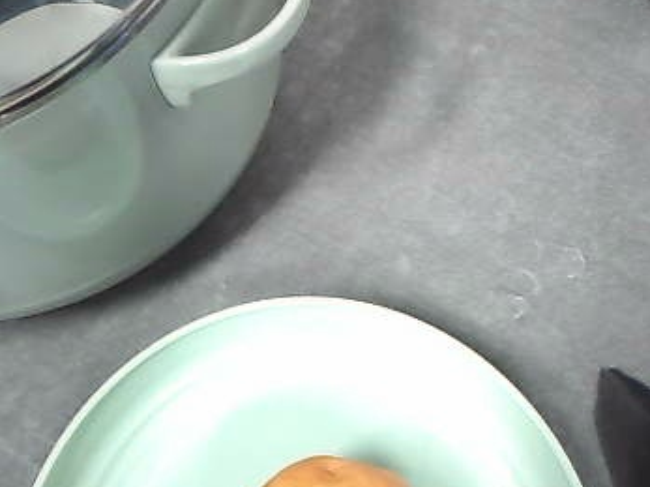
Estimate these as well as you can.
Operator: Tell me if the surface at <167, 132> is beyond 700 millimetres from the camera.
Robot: No
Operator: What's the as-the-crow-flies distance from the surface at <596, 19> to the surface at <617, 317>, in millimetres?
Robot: 153 millimetres
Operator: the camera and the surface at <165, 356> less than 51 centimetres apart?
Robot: Yes
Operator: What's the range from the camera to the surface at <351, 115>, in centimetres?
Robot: 40 centimetres
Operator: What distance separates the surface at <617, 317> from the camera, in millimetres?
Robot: 343 millimetres
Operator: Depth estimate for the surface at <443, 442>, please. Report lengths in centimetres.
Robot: 32 centimetres
